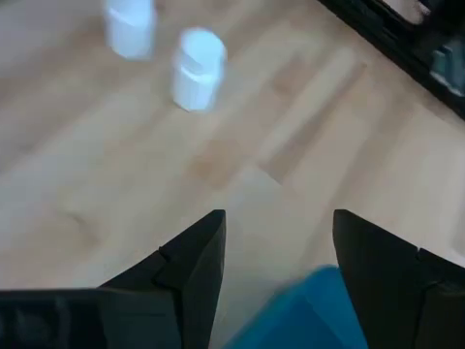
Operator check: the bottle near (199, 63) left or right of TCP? Left for the bottle near (199, 63).
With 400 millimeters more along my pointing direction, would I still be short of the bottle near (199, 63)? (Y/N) N
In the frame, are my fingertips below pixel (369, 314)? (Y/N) N.
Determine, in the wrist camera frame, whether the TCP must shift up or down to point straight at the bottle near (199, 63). Needs to go up.
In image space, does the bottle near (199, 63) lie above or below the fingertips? The bottle near (199, 63) appears above the fingertips in the picture.
